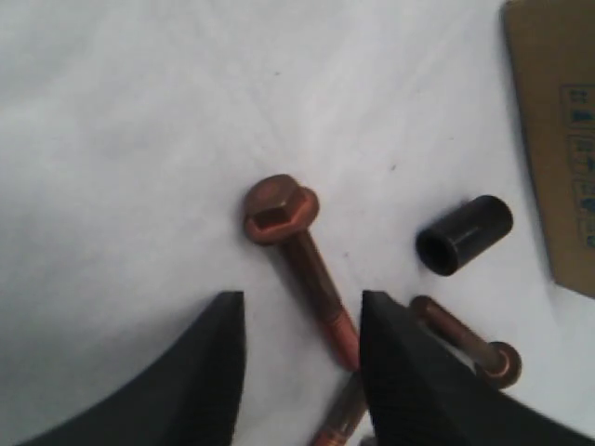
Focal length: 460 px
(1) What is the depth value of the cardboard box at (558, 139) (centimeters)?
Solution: 16.2 cm
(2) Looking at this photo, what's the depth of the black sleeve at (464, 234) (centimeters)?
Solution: 14.5 cm
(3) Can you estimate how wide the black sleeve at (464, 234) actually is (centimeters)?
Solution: 1.6 cm
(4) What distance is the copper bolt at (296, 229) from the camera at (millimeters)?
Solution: 104 mm
